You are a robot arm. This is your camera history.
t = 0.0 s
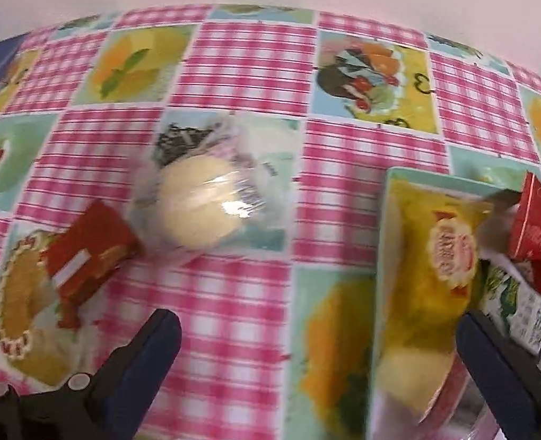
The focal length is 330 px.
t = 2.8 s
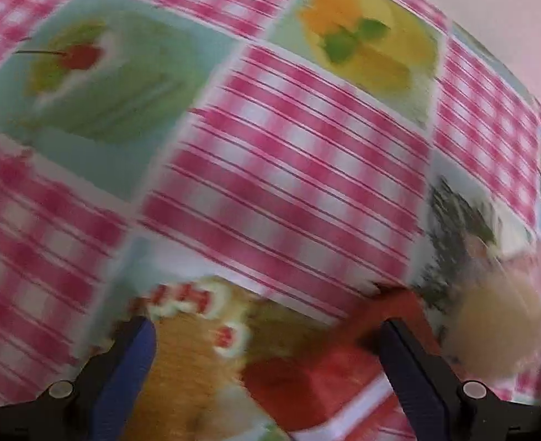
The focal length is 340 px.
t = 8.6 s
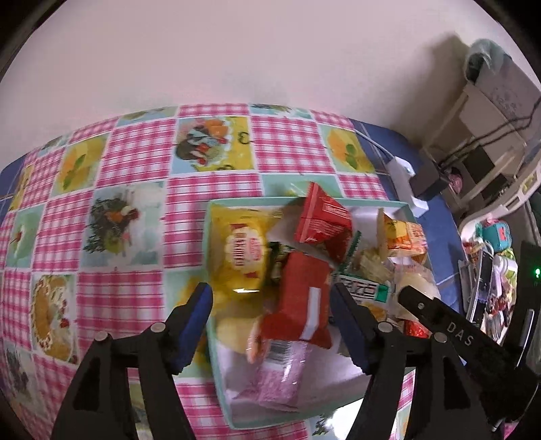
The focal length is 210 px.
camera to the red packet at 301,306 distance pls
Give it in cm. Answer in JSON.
{"result_cm": 15.0}
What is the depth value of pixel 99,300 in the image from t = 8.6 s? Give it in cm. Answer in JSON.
{"result_cm": 16.8}
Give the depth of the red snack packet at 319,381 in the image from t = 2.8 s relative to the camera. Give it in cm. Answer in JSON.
{"result_cm": 10.7}
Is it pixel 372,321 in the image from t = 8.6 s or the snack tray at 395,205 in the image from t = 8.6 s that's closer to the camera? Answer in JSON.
{"result": "pixel 372,321 in the image from t = 8.6 s"}
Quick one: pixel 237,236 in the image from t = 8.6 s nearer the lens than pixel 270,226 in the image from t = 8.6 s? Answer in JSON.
{"result": true}
